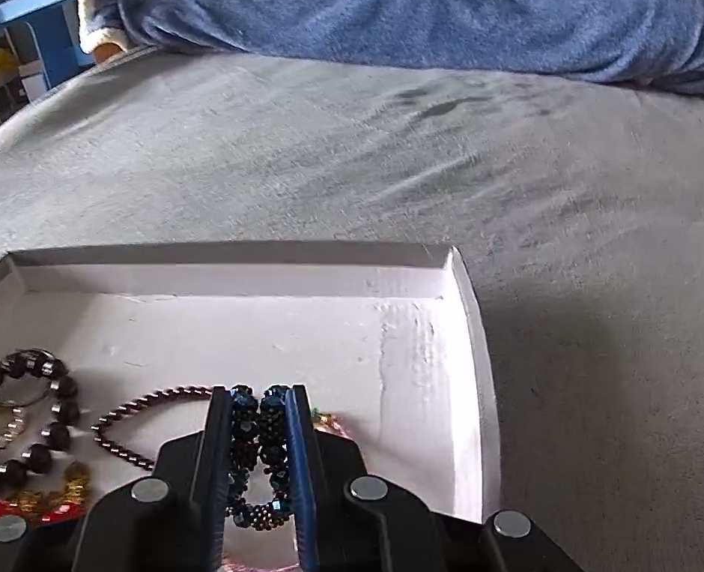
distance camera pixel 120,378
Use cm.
21.2
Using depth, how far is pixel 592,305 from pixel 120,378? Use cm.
27.0
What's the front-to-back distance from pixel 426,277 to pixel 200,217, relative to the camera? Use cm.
10.2
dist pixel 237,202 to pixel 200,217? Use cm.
3.2
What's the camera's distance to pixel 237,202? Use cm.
35.2
